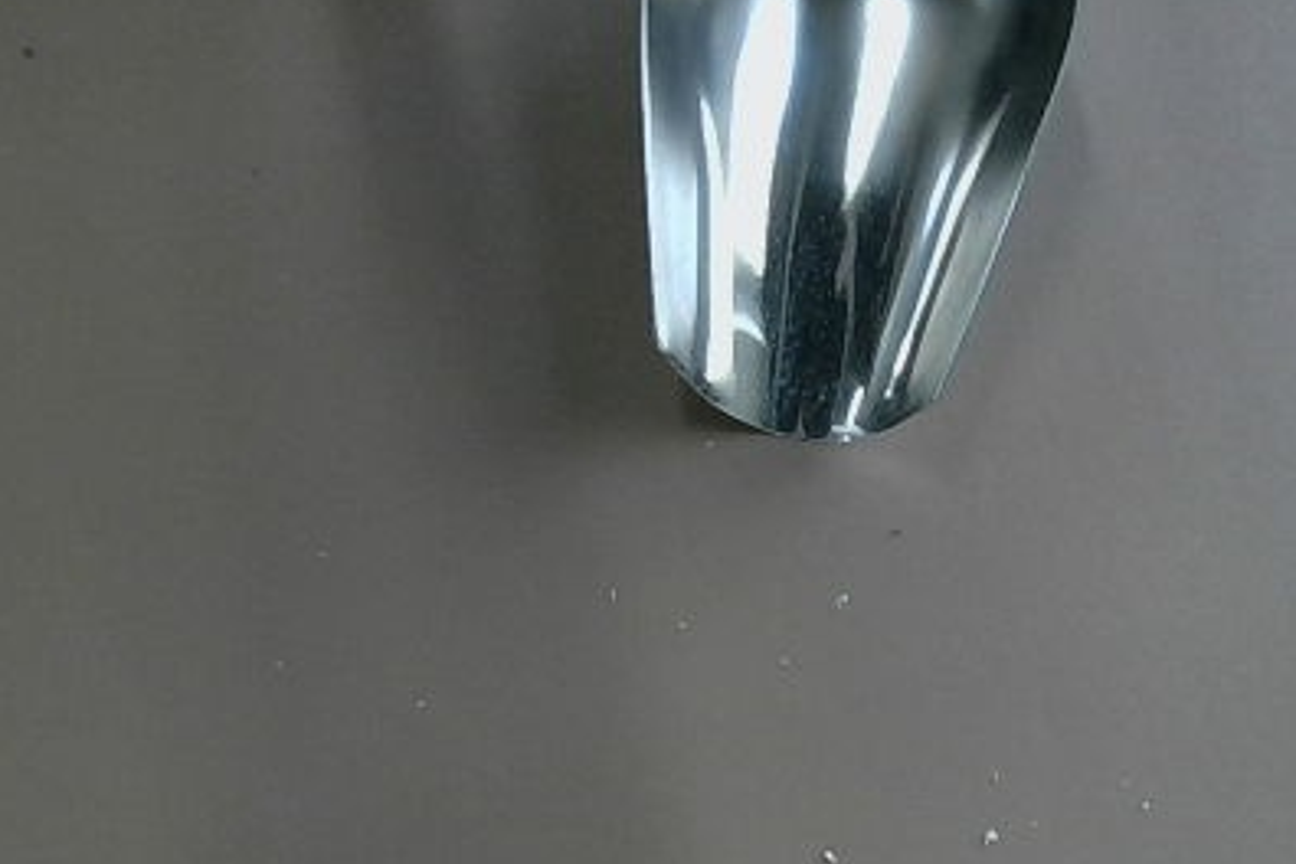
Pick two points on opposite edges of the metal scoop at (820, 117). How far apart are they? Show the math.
True span ≈ 9.0 cm
Opposite edges: (646, 117), (1039, 117)
Span in pixels = 1039 − 646 = 393 px
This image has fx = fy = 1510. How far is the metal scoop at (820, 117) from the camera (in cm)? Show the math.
Depth = focal length × true span ÷ span in pixels = 1510 × 9.0 ÷ 393 = 34.6 cm
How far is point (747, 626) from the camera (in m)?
0.370
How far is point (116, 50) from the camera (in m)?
0.378
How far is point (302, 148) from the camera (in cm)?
37.6
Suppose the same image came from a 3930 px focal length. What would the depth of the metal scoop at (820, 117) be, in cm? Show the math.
Depth = focal length × true span ÷ span in pixels = 3930 × 9.0 ÷ 393 = 90.0 cm
